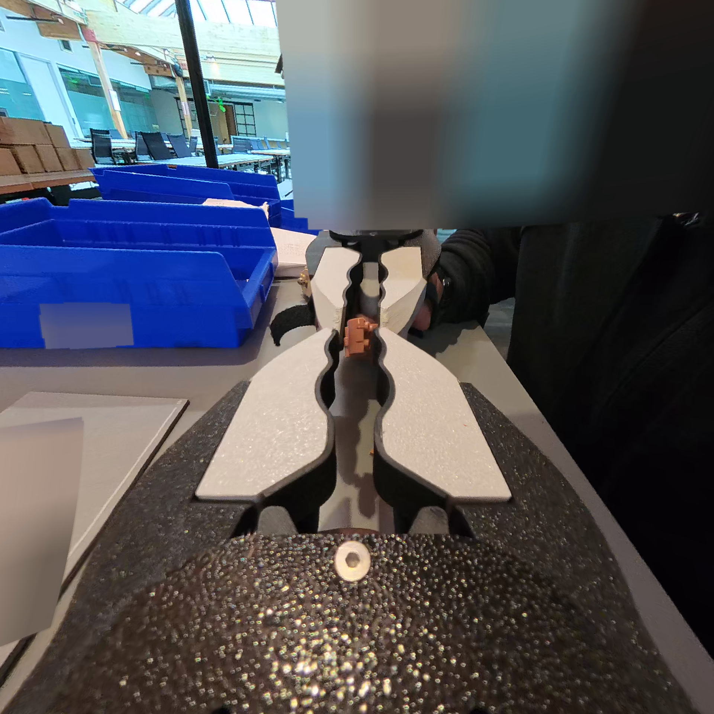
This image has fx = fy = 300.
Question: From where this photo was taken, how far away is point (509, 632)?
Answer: about 1.6 in

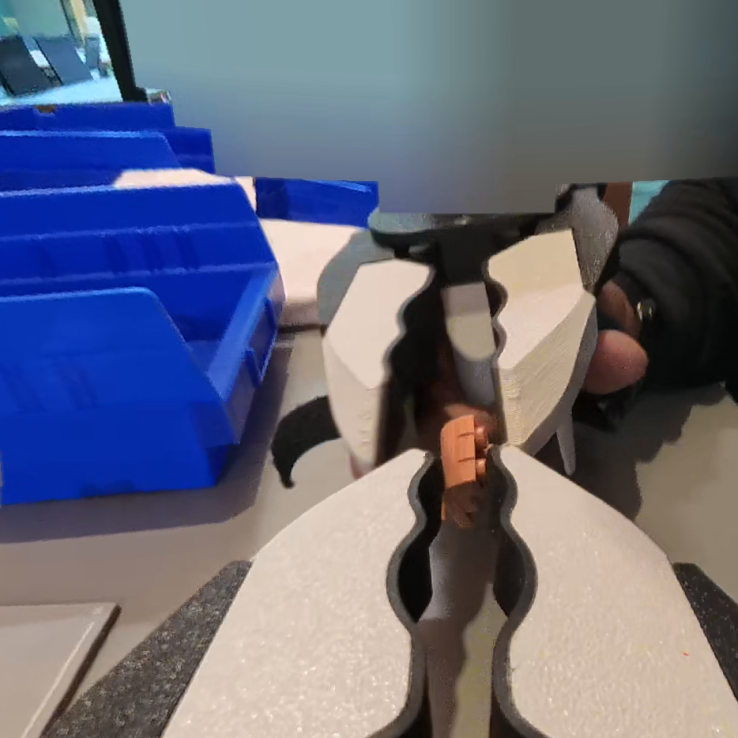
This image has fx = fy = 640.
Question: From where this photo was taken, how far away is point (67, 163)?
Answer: about 25.8 in

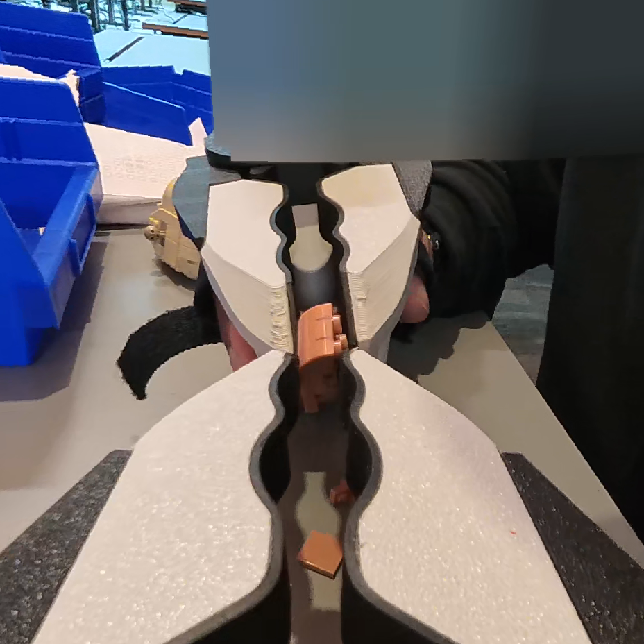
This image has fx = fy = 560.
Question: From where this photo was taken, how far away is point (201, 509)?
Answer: about 3.1 in

